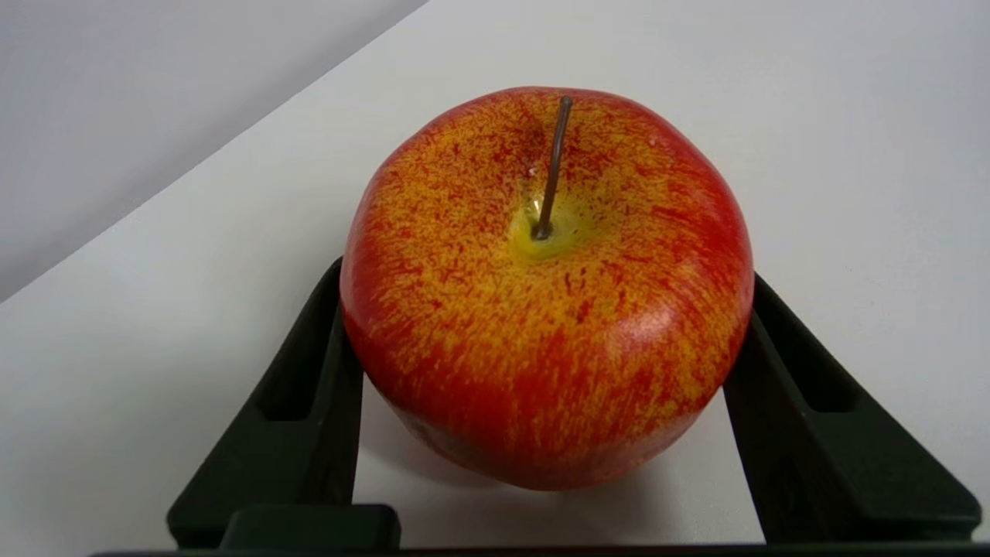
1. How wide does the hand have to open to take the apple in cm?
6.6
